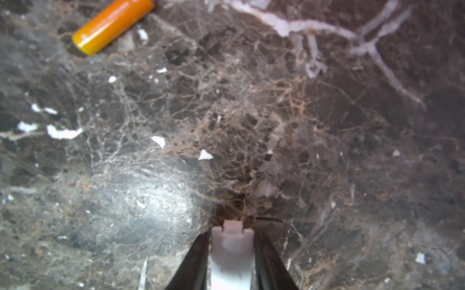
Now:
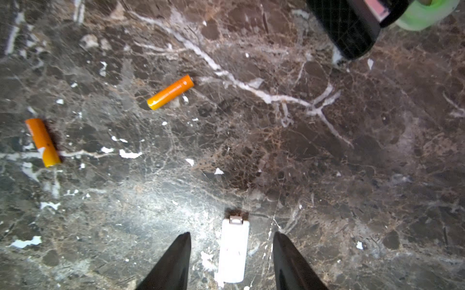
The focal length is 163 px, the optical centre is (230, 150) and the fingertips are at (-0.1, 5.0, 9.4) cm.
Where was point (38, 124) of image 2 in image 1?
out of view
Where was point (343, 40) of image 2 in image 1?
out of view
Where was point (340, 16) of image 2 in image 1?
out of view
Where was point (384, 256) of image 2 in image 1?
[456, 271]
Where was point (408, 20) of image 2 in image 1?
out of view
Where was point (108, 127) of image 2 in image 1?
[23, 89]
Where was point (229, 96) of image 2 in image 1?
[217, 25]
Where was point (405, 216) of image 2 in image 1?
out of view
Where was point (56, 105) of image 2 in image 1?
out of view
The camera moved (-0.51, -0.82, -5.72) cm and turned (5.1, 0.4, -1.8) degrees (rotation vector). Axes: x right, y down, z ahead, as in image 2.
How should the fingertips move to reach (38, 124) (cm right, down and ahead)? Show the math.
Same point in image 1: out of view, so can't triangulate
Depth by eye: about 14.9 cm
Right of the camera: about -17.6 cm
Down from the camera: about -2.2 cm
Offset = (right, down, depth) - fingertips = (-17.6, -2.2, 14.9) - (-0.1, 5.0, 9.4) = (-17.5, -7.2, 5.5) cm
If I closed now, would that point be between the fingertips? no
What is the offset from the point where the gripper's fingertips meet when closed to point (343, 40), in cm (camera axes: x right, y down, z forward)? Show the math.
Same point in image 1: out of view, so can't triangulate
Depth by eye: about 13.6 cm
Right of the camera: about 9.4 cm
Down from the camera: about -8.6 cm
Offset = (right, down, depth) - fingertips = (9.4, -8.6, 13.6) - (-0.1, 5.0, 9.4) = (9.5, -13.6, 4.2) cm
If I closed now, would that point be between the fingertips? no
